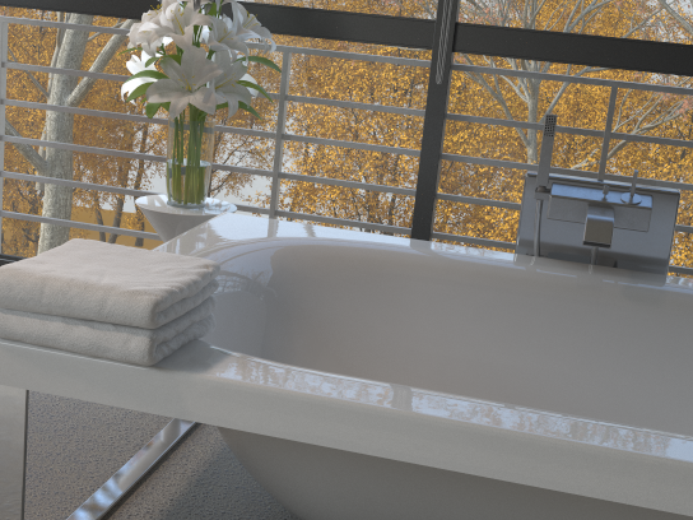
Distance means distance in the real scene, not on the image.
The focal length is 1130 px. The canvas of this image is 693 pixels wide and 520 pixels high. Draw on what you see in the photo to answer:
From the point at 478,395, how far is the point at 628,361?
375 millimetres

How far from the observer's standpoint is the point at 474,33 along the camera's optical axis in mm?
3536

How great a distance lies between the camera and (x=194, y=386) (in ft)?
6.15

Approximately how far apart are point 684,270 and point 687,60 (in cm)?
323

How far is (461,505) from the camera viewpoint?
210 centimetres

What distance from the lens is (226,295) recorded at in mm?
2658

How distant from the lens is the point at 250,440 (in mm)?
2202

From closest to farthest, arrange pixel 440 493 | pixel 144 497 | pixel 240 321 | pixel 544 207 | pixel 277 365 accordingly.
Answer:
1. pixel 277 365
2. pixel 440 493
3. pixel 144 497
4. pixel 240 321
5. pixel 544 207

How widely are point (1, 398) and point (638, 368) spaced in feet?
5.14

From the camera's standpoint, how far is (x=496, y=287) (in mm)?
2890

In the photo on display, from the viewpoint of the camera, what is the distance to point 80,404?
3.02 m

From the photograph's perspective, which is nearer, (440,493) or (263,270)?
(440,493)

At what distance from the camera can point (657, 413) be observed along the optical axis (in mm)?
2774

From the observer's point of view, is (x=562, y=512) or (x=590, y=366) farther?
(x=590, y=366)

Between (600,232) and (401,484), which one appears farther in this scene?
(600,232)

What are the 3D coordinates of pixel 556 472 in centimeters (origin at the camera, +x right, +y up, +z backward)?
(32, -33, -177)

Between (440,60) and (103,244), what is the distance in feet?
5.62

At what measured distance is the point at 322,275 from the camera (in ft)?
9.56

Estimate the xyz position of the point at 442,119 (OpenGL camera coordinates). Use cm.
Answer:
(30, 45, -359)

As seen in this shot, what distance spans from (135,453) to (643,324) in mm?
1287

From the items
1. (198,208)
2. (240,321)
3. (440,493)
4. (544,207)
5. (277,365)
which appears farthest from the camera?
(198,208)

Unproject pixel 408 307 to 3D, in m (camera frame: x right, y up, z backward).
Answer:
(0.16, -0.12, -2.92)

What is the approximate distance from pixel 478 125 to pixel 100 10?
49.8 metres
